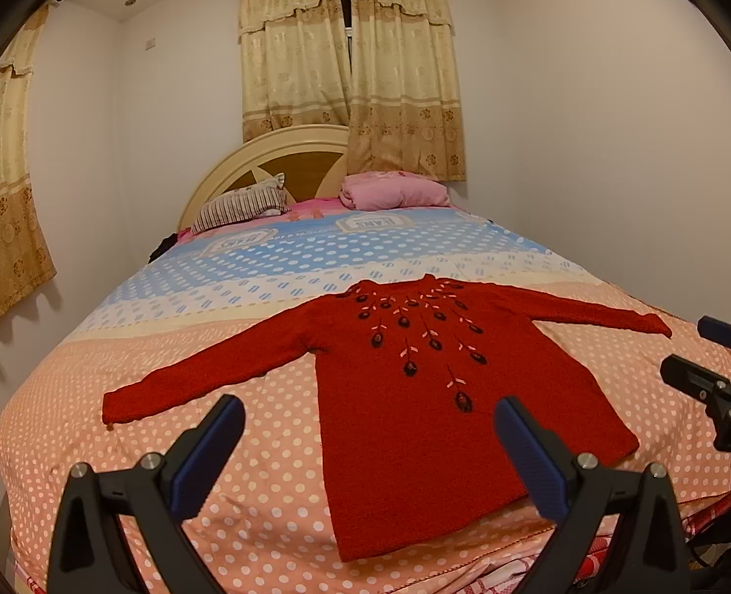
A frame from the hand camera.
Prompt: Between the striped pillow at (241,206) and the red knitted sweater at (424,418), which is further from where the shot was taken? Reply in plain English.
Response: Of the red knitted sweater at (424,418) and the striped pillow at (241,206), the one farther from the camera is the striped pillow.

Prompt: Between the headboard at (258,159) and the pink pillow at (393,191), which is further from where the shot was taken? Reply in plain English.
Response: Of the pink pillow at (393,191) and the headboard at (258,159), the one farther from the camera is the headboard.

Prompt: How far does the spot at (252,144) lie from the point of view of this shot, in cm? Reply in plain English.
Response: From where the picture was taken, the spot at (252,144) is about 165.9cm away.

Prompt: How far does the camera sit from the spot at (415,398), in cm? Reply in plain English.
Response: Looking through the camera, the spot at (415,398) is about 32.4cm away.

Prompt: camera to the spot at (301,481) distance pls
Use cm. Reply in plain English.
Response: The range from the camera to the spot at (301,481) is 23.9cm.

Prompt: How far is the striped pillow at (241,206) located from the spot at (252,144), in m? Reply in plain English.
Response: A straight line from the striped pillow at (241,206) to the spot at (252,144) would be 0.479m long.

